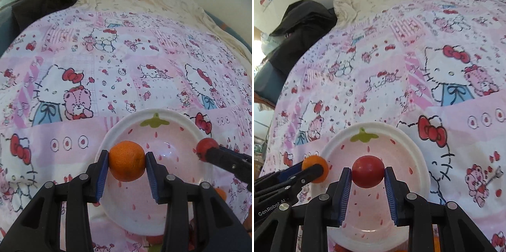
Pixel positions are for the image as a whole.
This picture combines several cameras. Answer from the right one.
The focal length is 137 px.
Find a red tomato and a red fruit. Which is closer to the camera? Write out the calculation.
Red tomato: pixel (368, 171), depth ≈ 11.5 cm
Red fruit: pixel (343, 251), depth ≈ 14.6 cm
Comparison: 11.5 < 14.6
Closer to the camera: red tomato
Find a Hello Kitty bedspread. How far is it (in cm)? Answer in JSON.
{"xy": [473, 78], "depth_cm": 14.1}
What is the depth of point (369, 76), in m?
0.27
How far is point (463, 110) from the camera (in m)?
0.14
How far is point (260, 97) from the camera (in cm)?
38.6
